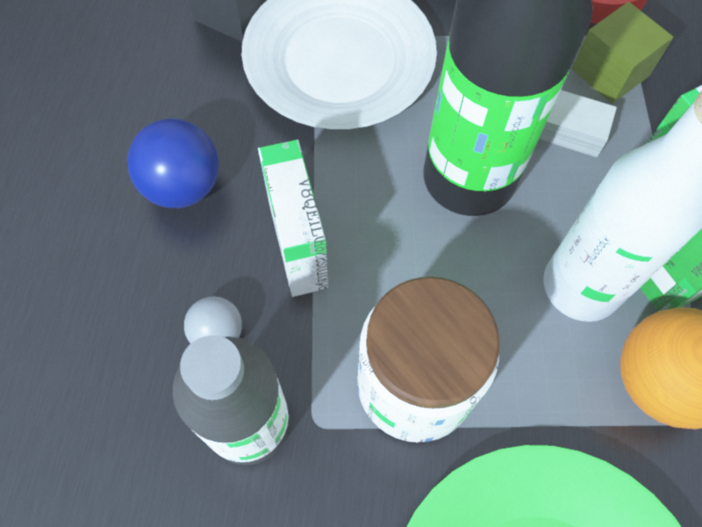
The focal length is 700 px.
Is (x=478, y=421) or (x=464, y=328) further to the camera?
(x=478, y=421)

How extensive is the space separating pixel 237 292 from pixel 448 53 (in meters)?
0.23

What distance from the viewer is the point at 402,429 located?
0.44m

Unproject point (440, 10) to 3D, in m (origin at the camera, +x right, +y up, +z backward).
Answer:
(0.081, 0.230, -0.633)

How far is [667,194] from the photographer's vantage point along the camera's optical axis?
1.198 ft

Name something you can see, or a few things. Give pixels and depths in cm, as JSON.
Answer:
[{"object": "ball", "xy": [212, 319], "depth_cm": 47.0}, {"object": "box", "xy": [295, 217], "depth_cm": 45.0}, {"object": "bottle", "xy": [232, 399], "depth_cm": 36.0}, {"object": "jar", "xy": [426, 357], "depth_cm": 38.8}]

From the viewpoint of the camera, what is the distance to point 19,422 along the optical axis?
480 mm

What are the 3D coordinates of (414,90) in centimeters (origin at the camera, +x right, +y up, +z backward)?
(5.3, 14.2, -57.5)

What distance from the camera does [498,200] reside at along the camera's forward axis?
53.1cm

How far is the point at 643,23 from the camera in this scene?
1.853 feet

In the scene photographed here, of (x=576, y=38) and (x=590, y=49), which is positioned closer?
(x=576, y=38)

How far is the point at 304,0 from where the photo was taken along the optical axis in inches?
24.33

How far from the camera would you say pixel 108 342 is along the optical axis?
50.3cm

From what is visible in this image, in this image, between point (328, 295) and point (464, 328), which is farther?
point (328, 295)

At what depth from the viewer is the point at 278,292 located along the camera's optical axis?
0.52 m

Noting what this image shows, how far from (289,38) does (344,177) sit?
147 mm

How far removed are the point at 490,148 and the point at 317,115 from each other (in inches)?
6.57

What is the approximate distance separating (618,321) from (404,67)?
0.889 ft
